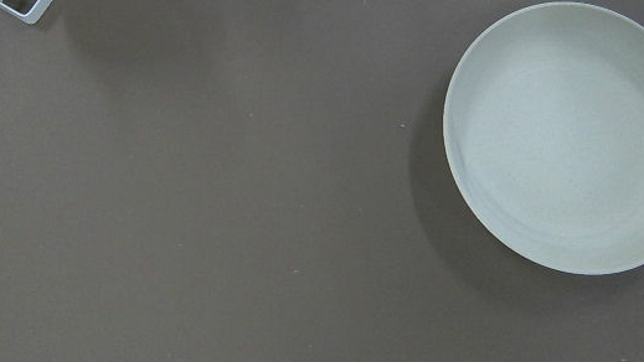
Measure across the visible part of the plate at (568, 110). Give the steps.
Real size ≈ 19.7 cm
Edge pixels: (567, 3), (567, 270)
Apparent size = 270 − 3 = 267 px
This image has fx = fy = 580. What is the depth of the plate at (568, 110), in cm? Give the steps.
Depth = focal length × real size / apparent size = 580 × 19.7 / 267 = 42.8 cm
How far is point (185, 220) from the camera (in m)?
0.40
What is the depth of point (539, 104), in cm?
43.8
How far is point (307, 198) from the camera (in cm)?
41.2
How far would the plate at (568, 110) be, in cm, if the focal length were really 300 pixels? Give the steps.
Depth = focal length × real size / apparent size = 300 × 19.7 / 267 = 22.1 cm
